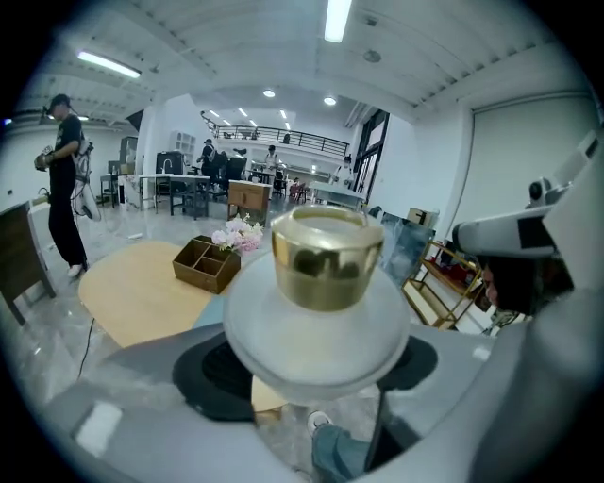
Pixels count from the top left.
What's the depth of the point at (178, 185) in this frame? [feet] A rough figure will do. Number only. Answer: 7
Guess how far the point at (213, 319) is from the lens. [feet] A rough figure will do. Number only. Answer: 1
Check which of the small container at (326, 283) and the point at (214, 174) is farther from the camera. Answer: point at (214, 174)
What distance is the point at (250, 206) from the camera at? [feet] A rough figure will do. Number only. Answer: 7
